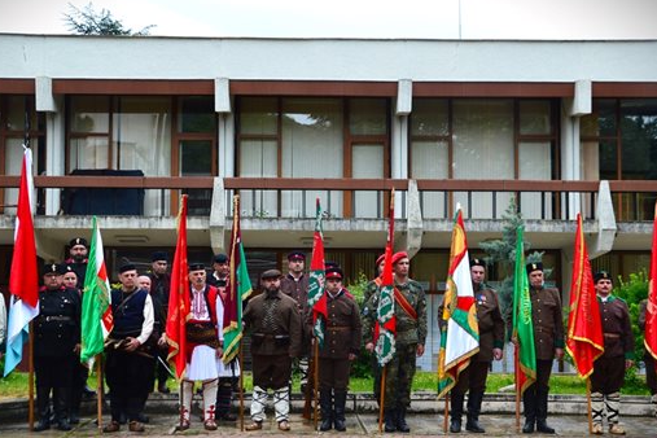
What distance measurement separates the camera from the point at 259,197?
23.8 m

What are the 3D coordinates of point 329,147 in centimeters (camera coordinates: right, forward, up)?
(3, 2434, 170)

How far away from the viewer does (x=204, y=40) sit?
23085 mm

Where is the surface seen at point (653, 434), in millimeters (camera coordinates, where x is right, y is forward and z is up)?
(3932, 12549, -2609)

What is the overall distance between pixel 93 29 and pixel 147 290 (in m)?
33.4

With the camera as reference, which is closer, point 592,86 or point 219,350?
point 219,350

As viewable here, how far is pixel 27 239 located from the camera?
12.6m

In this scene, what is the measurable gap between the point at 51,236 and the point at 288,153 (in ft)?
19.1

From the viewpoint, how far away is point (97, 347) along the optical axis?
11.9 m

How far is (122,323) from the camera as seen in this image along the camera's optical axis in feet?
40.4

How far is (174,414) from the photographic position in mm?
13729

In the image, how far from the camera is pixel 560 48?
23.3 m

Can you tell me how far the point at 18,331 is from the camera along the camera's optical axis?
1208 centimetres

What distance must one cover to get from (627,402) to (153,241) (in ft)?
38.8

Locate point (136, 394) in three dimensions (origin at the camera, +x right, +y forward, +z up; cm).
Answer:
(-227, 1216, -208)

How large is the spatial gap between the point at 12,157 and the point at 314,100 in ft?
23.7

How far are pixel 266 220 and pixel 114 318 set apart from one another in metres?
9.05

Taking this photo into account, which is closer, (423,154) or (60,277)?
(60,277)

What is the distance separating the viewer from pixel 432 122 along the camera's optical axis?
80.1 feet

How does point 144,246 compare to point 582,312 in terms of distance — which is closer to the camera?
point 582,312

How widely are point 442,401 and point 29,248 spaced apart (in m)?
5.77
